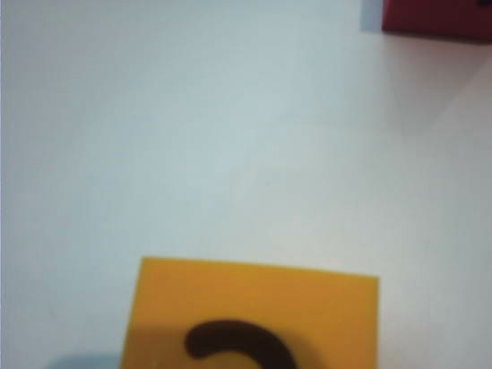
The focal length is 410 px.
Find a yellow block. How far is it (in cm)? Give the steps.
Pixel: (237, 347)
Endpoints: (126, 343), (376, 350)
Apparent span = sqrt((376 - 126)**2 + (350 - 343)**2) = 250 px
True span ~ 4.6 cm
Depth = focal length * true span / apparent span = 410 * 4.6 / 250 = 7.5 cm
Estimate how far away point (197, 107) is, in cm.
15.4
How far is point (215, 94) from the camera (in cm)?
15.6
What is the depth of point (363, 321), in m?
0.077
